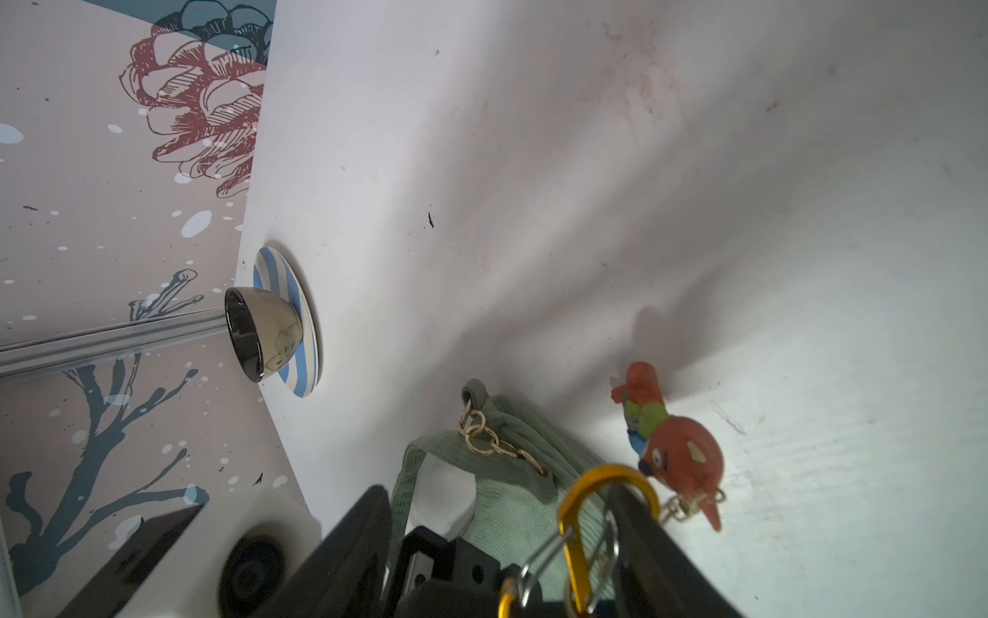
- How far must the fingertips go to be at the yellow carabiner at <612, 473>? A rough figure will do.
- 41 mm
